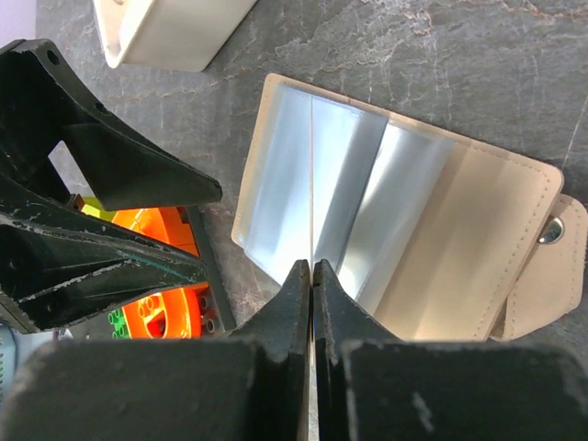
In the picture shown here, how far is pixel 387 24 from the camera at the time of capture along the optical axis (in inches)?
6.83

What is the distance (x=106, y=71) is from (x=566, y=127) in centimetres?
42.1

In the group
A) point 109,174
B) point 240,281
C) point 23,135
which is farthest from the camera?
point 240,281

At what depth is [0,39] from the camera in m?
0.662

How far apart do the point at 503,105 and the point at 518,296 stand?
68mm

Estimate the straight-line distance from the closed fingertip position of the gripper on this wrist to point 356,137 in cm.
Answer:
6.0

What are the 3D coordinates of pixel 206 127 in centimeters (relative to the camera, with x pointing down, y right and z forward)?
(-6.5, -6.1, 28.2)

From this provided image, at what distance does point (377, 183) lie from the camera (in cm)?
17.5

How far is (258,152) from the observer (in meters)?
0.225

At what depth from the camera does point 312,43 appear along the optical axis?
20.6 centimetres

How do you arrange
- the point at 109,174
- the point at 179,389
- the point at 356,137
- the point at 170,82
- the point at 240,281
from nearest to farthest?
the point at 179,389 < the point at 356,137 < the point at 109,174 < the point at 240,281 < the point at 170,82

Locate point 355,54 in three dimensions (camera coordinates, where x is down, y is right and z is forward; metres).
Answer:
(-0.079, 0.029, 0.187)

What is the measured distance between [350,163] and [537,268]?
0.083 meters

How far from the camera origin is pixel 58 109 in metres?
0.215

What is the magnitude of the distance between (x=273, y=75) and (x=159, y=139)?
15.5cm

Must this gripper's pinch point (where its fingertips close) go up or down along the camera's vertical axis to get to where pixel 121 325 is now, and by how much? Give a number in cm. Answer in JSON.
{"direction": "down", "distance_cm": 6.7}

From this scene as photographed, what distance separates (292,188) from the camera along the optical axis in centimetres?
19.7

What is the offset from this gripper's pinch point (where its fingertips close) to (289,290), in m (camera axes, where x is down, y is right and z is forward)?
(0.002, -0.008, -0.040)

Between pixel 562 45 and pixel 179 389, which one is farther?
pixel 562 45

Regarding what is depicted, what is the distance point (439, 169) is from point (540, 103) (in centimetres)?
4.1

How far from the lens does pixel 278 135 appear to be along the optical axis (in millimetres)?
203

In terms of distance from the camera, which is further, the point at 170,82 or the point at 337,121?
the point at 170,82

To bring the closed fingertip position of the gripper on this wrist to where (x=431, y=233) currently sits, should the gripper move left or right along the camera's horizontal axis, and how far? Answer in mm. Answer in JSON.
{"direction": "right", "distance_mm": 50}

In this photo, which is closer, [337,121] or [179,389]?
[179,389]

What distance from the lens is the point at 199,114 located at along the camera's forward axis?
288mm

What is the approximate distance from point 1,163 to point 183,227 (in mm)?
111

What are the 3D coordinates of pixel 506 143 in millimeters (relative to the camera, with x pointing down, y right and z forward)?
(-28, 77, 139)
